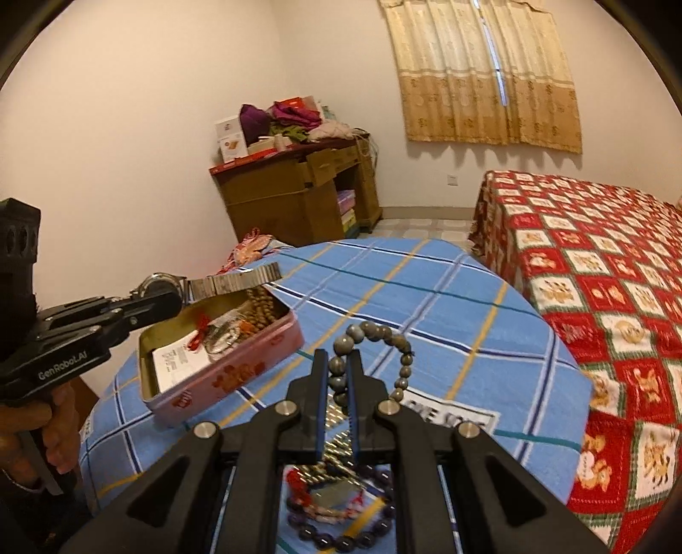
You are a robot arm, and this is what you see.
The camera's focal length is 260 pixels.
Looking through the camera, the surface at 380,386 is about 9.3 cm away.
Looking through the camera, the surface at 255,402 is about 23.9 cm away.
Looking through the camera, the surface at 347,219 is about 183.9 cm away.
Looking through the camera, the surface at 162,195 is about 105.1 cm away.
Looking through the camera, the surface at 310,168 is about 114.5 cm away.
